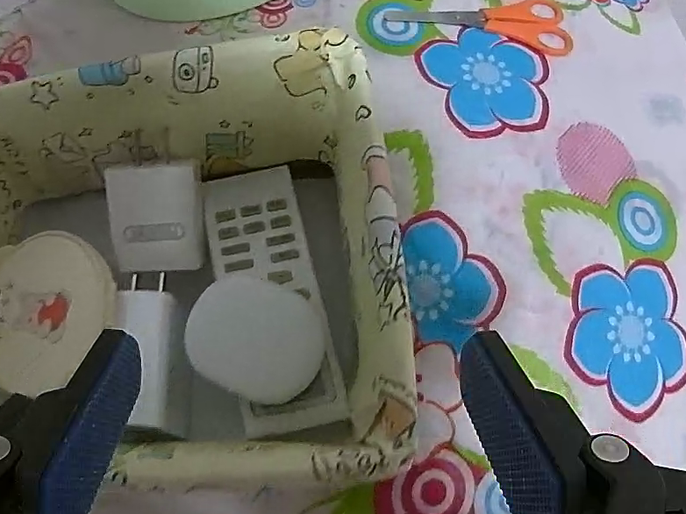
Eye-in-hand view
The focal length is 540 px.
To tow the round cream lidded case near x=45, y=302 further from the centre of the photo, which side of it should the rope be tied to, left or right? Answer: Left.
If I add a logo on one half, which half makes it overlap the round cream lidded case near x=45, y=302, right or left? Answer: Left.
